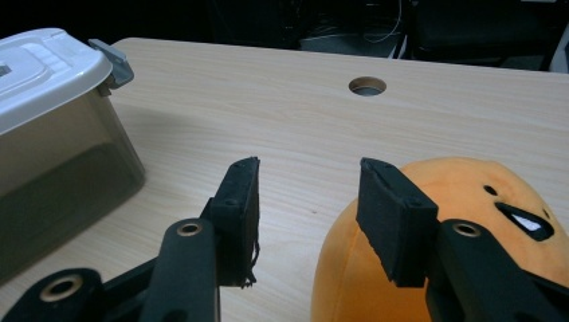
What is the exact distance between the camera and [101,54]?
225 mm

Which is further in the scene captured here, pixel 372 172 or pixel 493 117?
pixel 493 117

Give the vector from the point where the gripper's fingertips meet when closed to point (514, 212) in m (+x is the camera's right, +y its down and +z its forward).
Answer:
(0.086, 0.015, 0.006)

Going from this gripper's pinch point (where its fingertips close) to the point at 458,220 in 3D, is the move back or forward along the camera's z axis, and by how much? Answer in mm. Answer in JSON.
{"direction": "back", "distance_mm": 42}

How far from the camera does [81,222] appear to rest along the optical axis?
0.273 metres

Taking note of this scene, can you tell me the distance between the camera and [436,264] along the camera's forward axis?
0.225 feet

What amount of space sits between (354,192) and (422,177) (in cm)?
13.5

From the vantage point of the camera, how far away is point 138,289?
2.49 inches

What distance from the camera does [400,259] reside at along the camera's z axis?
7.3cm

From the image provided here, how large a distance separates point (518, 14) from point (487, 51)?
20.8cm

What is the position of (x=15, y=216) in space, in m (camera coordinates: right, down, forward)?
(-0.214, 0.045, 0.231)

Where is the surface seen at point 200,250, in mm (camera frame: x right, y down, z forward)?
(-17, 19, 61)

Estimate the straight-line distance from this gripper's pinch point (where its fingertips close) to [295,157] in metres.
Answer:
0.201

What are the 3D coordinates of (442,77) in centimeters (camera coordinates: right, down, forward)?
(21.4, -11.3, 39.3)

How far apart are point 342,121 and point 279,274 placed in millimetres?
197

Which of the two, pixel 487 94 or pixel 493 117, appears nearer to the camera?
pixel 493 117

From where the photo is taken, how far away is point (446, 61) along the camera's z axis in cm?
94.2

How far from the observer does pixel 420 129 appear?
324 mm

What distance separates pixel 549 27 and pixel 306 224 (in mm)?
1106

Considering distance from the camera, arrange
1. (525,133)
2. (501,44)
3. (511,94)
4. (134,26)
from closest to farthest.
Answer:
(525,133)
(511,94)
(501,44)
(134,26)

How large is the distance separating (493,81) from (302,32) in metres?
1.727

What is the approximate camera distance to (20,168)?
8.44 inches

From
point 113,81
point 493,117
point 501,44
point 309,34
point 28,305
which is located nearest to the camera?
point 28,305

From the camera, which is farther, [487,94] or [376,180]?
[487,94]

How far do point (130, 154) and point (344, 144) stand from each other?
0.220 m

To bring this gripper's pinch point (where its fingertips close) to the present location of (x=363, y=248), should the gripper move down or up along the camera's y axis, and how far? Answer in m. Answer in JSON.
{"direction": "down", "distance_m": 0.026}

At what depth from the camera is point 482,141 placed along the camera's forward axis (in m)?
0.300
